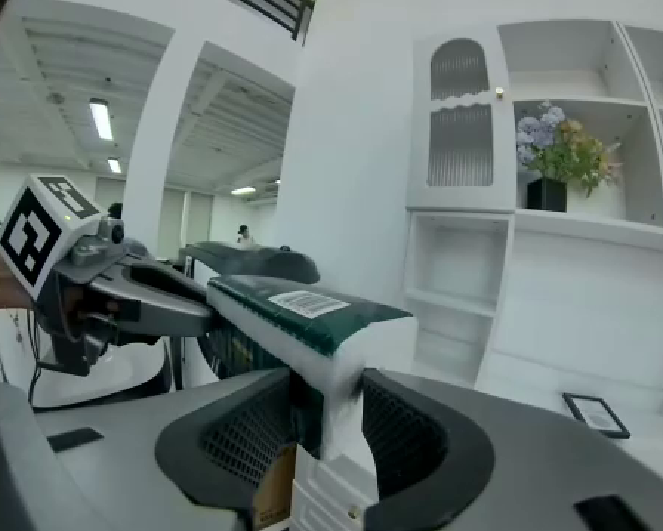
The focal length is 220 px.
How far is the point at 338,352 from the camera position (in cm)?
9.3

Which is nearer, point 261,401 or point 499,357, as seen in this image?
point 261,401

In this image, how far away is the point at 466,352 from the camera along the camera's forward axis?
0.72m

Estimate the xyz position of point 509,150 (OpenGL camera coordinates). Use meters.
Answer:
(0.445, 0.285, -0.429)

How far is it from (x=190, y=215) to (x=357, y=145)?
18.913ft

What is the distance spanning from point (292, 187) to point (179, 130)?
225.2 centimetres

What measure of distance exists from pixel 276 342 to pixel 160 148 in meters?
1.39

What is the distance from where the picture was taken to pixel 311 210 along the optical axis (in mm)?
1299

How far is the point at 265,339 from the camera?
11.3 cm

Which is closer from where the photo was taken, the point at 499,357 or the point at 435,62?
the point at 435,62

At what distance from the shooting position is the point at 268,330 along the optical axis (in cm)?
11.1

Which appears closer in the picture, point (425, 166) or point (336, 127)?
point (425, 166)

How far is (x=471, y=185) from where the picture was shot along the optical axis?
50.4cm

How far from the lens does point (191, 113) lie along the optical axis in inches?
75.48

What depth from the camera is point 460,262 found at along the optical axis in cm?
74.9

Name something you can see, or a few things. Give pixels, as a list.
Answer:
- dark pot [546, 194]

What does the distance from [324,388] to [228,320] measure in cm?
7.7

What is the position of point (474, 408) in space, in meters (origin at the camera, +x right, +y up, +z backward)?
(0.049, -0.051, -0.063)
